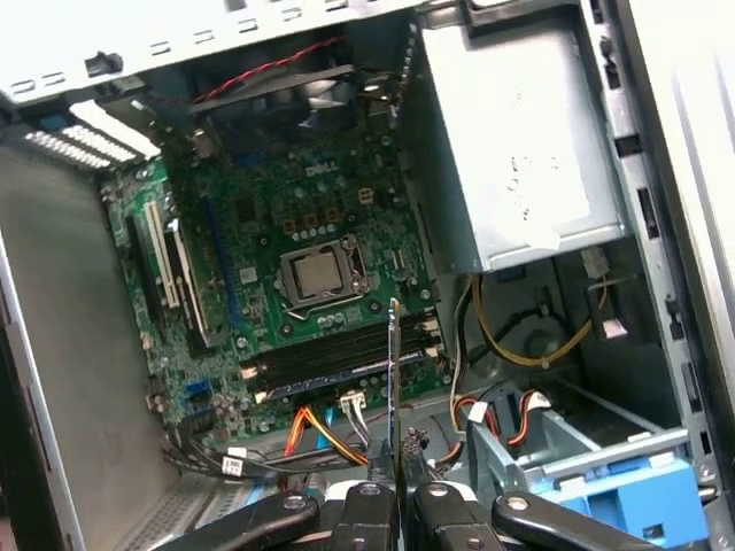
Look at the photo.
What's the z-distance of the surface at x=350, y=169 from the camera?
37.6 cm
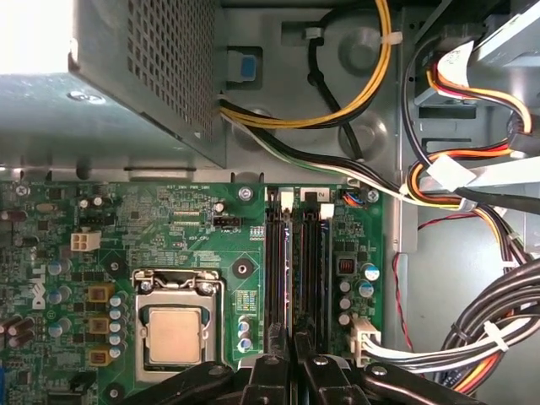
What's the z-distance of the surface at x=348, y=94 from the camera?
19.9 cm
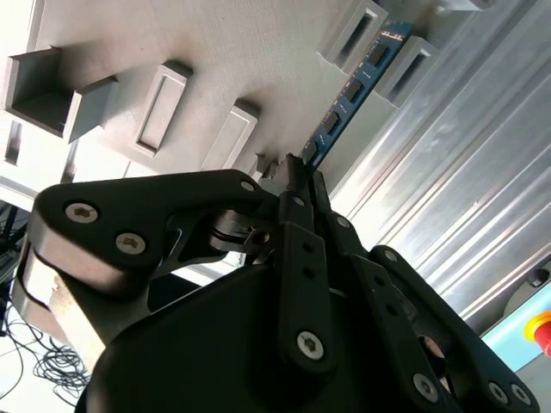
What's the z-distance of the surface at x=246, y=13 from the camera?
18.9 cm
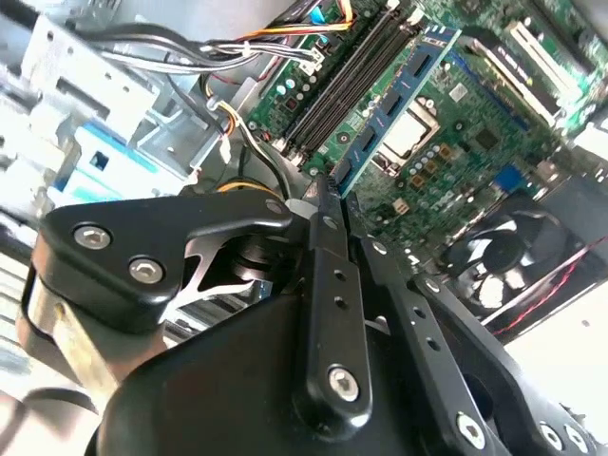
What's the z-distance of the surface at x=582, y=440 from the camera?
8.1 cm
